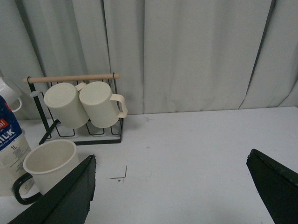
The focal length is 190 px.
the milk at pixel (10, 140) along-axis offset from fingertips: 18.9 centimetres
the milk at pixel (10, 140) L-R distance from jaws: left: 26.1 centimetres
